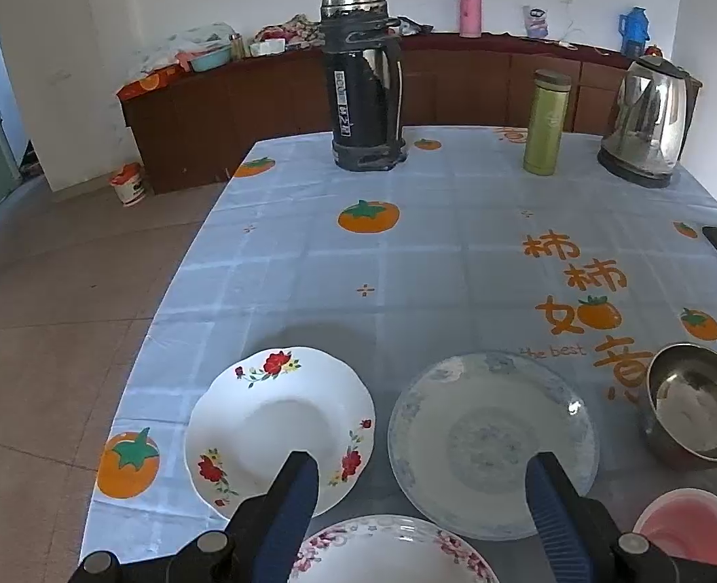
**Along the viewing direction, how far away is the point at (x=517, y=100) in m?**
Roughly 2.10 m from the viewpoint.

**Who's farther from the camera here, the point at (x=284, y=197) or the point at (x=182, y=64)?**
That's the point at (x=182, y=64).

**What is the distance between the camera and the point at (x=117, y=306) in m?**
Maybe 1.90 m.

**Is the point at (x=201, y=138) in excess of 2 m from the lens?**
yes

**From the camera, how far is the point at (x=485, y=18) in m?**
It's about 2.12 m away.

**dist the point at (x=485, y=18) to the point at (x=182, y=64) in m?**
Estimated: 1.88 m.

